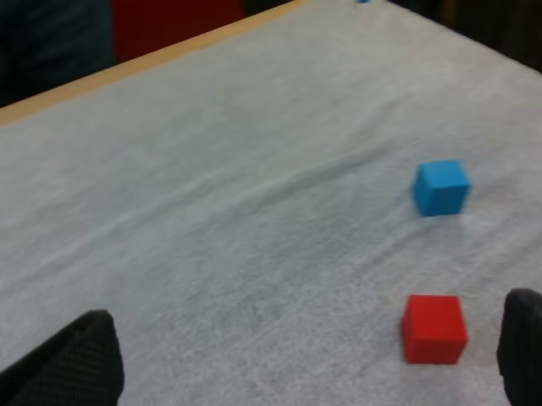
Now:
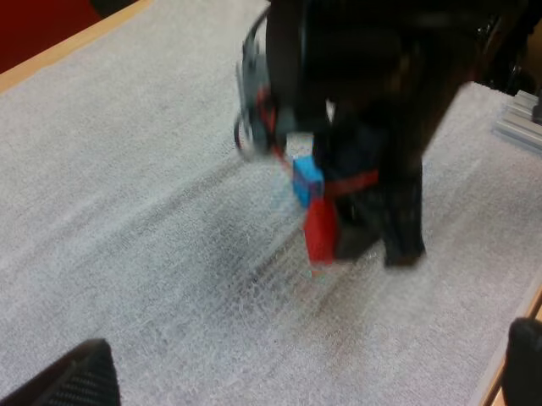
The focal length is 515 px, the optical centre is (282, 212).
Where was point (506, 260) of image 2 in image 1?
out of view
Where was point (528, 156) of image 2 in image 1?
out of view
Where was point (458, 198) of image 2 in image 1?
out of view
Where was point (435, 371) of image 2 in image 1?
out of view
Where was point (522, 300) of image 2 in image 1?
out of view
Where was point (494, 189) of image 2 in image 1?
out of view
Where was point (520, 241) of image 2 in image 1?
out of view
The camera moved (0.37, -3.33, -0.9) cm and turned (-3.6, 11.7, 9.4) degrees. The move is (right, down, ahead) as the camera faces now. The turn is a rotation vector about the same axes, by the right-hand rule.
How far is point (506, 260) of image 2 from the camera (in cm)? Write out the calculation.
Match in image 1: out of view, so can't triangulate
Depth by eye ≈ 46.5 cm
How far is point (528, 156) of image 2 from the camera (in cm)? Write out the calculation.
Match in image 1: out of view, so can't triangulate
Depth by eye ≈ 54.6 cm
